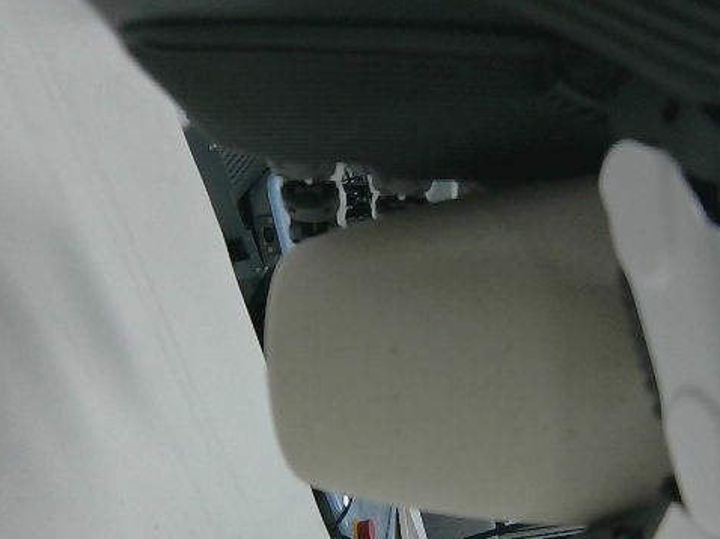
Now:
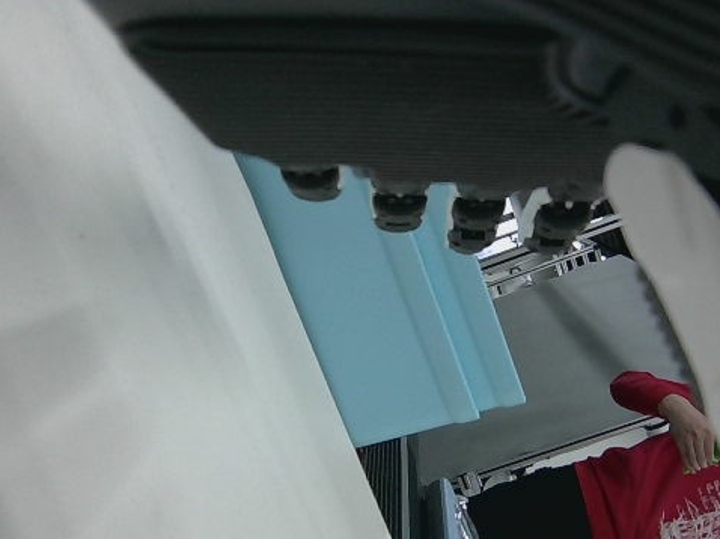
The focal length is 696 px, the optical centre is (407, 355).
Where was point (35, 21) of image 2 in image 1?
out of view
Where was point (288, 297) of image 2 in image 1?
out of view
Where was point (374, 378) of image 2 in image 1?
out of view
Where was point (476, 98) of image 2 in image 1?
on the gripper
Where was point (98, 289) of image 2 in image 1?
out of view
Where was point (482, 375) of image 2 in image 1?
out of view
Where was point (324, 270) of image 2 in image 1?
out of view
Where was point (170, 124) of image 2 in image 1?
out of view
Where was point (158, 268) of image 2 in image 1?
out of view
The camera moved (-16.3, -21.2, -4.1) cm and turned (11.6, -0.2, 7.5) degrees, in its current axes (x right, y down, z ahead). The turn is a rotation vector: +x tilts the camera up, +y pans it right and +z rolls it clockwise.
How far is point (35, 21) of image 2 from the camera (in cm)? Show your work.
In image 1: out of view, so can't triangulate
Depth ~ 24.3 cm
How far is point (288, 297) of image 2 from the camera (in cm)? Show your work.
In image 1: out of view, so can't triangulate
Depth ~ 44.4 cm
